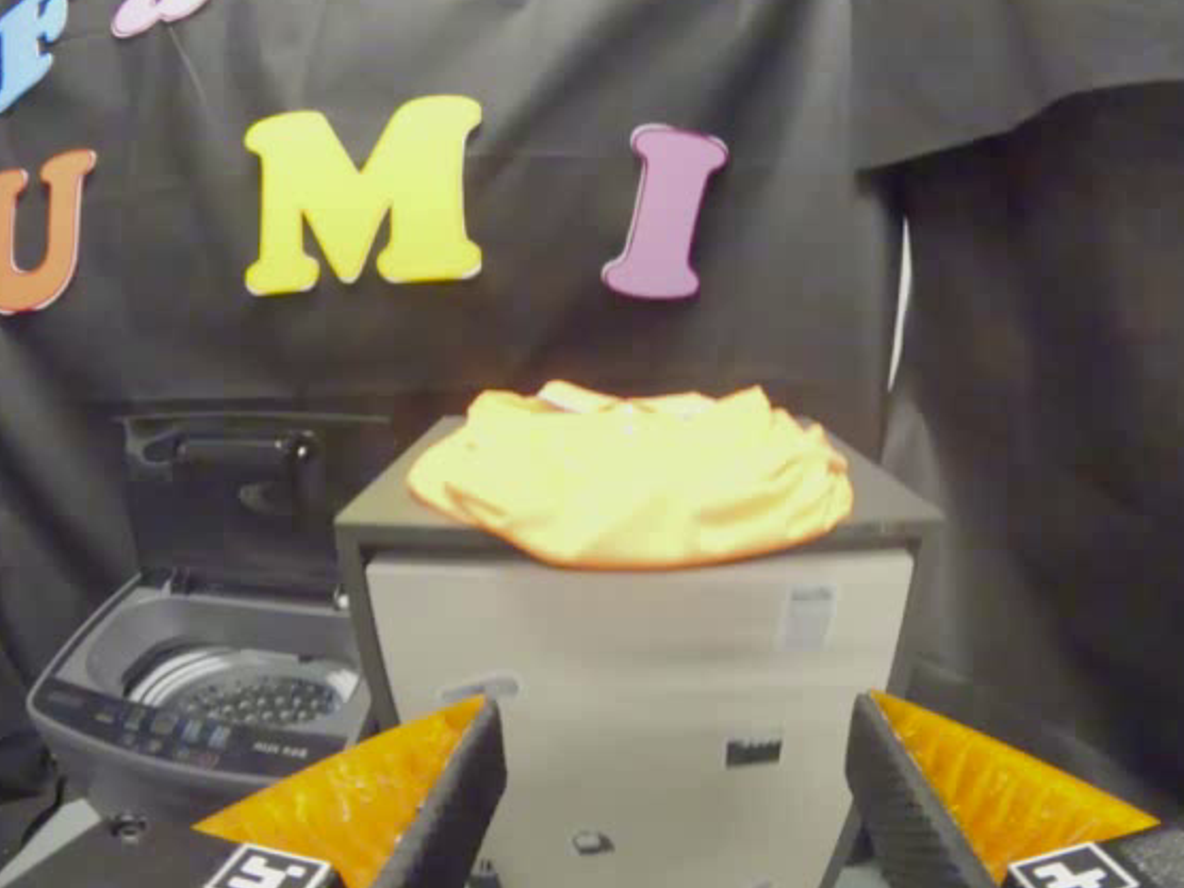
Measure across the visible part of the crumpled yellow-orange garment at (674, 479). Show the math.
Actual span: about 29.9 cm
Edges: (399, 470), (850, 485)
Span in pixels = sqrt((850 - 399)^2 + (485 - 470)^2) = 451 px
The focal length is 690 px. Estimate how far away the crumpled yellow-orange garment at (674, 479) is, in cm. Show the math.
Depth = focal length * actual span / span in pixels = 690 * 29.9 / 451 = 45.7 cm
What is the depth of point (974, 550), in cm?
86.0
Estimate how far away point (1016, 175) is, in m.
0.665
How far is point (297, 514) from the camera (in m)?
0.648
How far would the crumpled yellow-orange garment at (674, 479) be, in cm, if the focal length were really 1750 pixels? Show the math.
Depth = focal length * actual span / span in pixels = 1750 * 29.9 / 451 = 116.0 cm
